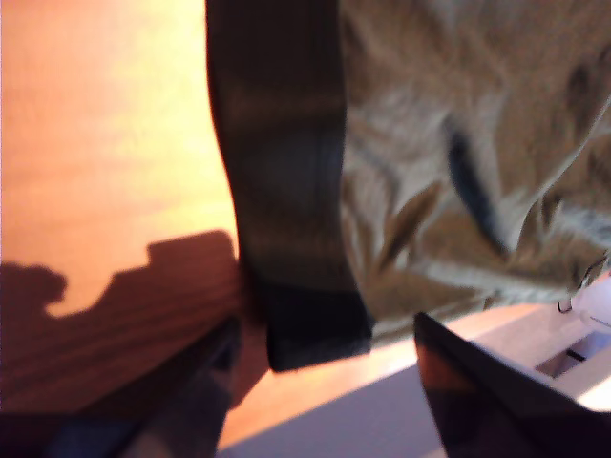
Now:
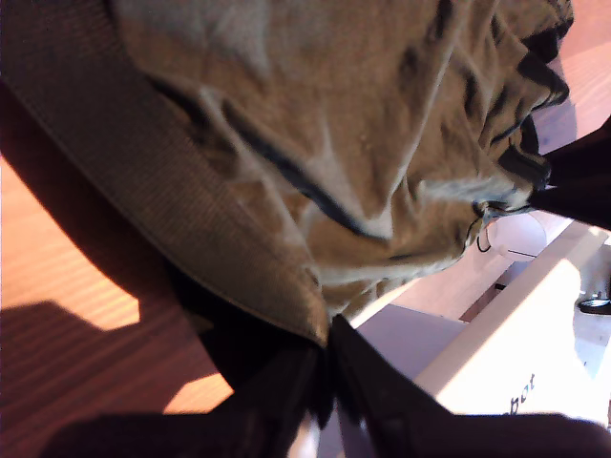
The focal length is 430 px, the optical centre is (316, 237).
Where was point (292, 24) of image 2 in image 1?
[485, 25]
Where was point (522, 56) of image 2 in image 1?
out of view
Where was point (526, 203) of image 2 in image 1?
out of view
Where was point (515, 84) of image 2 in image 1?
out of view
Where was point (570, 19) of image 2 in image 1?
out of view
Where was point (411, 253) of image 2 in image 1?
[531, 274]
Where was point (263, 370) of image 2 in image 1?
on the gripper
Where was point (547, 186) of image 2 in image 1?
out of view
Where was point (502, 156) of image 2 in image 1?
out of view
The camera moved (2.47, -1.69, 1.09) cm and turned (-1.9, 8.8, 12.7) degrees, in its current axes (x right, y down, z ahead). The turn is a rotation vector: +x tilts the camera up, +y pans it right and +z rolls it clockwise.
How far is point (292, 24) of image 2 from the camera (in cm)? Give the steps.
In image 1: (485, 25)
Lens distortion: small
With the camera's turn undone = (485, 25) rotated by (1.9, -8.8, -12.7) degrees = (365, -9)
Shift in x = 365 − 292 = 73 px
Pixels from centre = 365 − 316 = 49 px
Depth = (focal length × move right − pixels from centre × move ahead) ÷ shift = (430 × 2.47 − 49 × 1.09) ÷ 73 = (1062.1 − 53.41) ÷ 73 = 1008.69 ÷ 73 = 13.8 cm
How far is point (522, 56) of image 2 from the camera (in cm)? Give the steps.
In image 1: out of view, so can't triangulate
Estimated depth ≈ 24.7 cm
